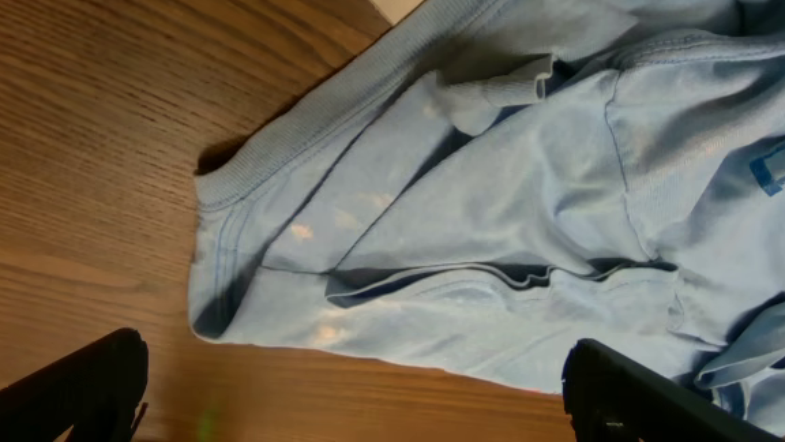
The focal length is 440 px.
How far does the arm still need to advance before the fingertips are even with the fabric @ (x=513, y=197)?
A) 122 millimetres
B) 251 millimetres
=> A
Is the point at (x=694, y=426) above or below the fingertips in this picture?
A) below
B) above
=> A
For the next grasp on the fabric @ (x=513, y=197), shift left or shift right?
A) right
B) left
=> A
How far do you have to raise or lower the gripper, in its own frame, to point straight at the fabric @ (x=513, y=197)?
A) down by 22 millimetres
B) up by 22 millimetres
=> A
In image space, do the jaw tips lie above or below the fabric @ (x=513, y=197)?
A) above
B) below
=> B
